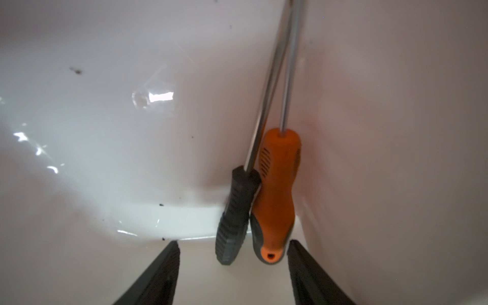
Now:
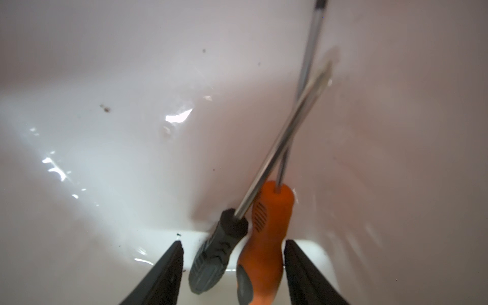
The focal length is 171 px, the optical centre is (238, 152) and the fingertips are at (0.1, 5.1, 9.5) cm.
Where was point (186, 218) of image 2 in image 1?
[175, 191]
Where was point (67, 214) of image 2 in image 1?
[46, 187]
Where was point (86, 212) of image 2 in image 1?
[65, 186]
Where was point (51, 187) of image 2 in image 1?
[25, 159]
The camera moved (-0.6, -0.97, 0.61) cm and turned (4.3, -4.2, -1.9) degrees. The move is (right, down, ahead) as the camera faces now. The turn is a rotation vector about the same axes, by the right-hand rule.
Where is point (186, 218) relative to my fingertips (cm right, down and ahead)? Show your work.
In image 1: (175, 191)
Lens distortion: small, but non-square pixels can throw off triangulation
Depth ≈ 10.9 cm
Right of the camera ≈ -3.3 cm
Down from the camera ≈ 3.9 cm
From the fingertips = (right, down, depth) - fingertips = (-3.3, 3.9, 10.9) - (0.1, 5.1, 9.5) = (-3.4, -1.2, 1.4) cm
Would closing now pinch that exact spot? no
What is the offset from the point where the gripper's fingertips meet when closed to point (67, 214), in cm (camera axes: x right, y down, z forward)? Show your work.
In image 1: (46, 187)
Lens distortion: small
Without the rotation = (46, 187) rotated by (-4.3, 4.2, 1.9) degrees = (68, 192)
Parallax in y = 192 - 214 = -22 px
Pixels from centre = 192 - 152 = 40 px
Depth = (focal length · move down - pixels from centre · move ahead) / parallax = (171 · (-0.97) - 40 · 0.61) / (-22) = (-165.87 - 24.4) / (-22) = -190.27 / (-22) = 8.6 cm
Right of the camera = (x - centre x) · depth / focal length = (67 - 238) · 8.6 / 171 = -8.6 cm
Down from the camera = (y - centre y) · depth / focal length = (214 - 152) · 8.6 / 171 = 3.1 cm
From the fingertips = (right, down, depth) - fingertips = (-8.6, 3.1, 8.6) - (0.1, 5.1, 9.5) = (-8.7, -2.0, -0.9) cm
Would closing now pinch that exact spot? no
